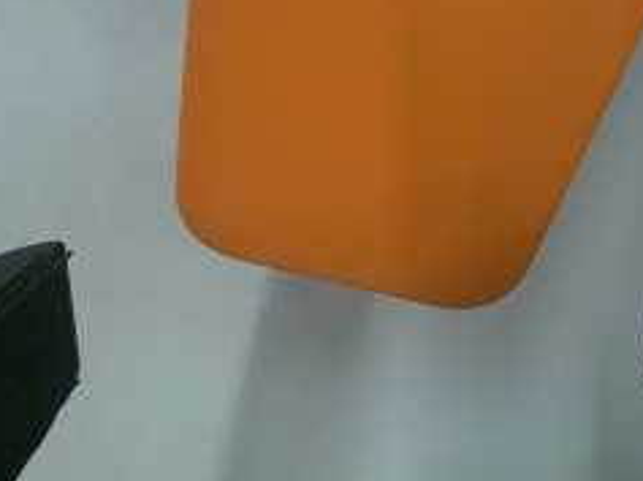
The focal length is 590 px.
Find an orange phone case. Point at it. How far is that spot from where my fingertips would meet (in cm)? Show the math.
Where the fingertips would meet: pixel (352, 259), depth ~ 11.2 cm
Orange phone case: pixel (416, 28), depth ~ 9.4 cm
Forward = object depth - fingertip depth = 9.4 - 11.2 = -1.8 cm
Right of the fingertips ~ 0.8 cm
Down from the fingertips ~ -3.8 cm
Straight-line distance = sqrt(forward**2 + right**2 + down**2) = sqrt((-1.8)**2 + 0.8**2 + (-3.8)**2) = 4.3 cm
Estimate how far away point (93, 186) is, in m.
0.192
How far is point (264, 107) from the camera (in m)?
0.104
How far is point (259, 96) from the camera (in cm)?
10.4
